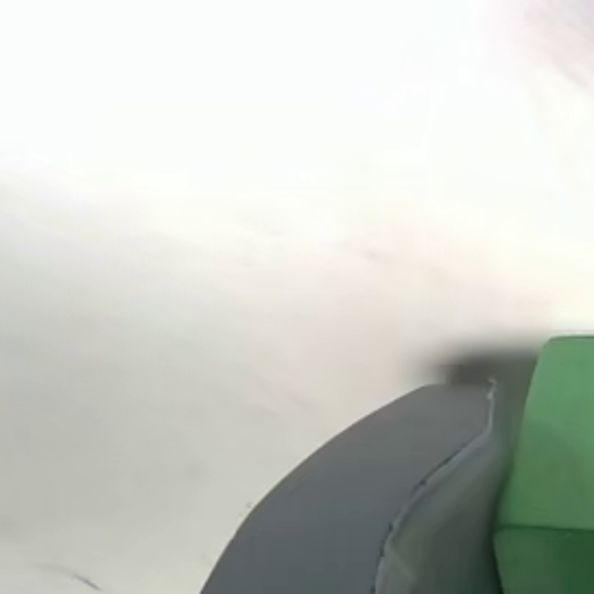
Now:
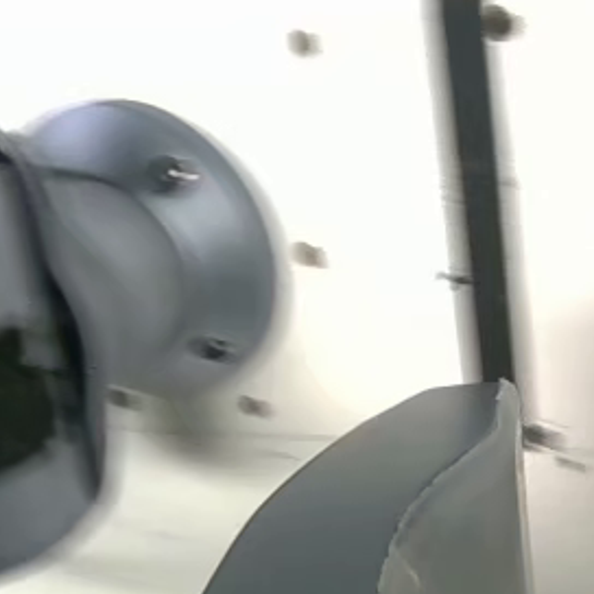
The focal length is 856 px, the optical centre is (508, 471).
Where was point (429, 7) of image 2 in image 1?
out of view
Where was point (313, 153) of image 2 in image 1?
out of view
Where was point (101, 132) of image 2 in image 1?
out of view
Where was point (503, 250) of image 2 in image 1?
out of view
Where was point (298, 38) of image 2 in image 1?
out of view
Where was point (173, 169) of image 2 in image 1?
out of view
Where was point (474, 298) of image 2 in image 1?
out of view
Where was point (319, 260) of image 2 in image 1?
out of view
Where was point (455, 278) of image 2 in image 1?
out of view
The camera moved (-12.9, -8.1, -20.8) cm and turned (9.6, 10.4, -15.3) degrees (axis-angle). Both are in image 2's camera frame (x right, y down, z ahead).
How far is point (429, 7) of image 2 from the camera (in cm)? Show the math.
Match in image 1: out of view, so can't triangulate
Estimated depth ≈ 24.9 cm
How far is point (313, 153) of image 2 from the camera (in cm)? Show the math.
Match in image 1: out of view, so can't triangulate
Estimated depth ≈ 27.9 cm
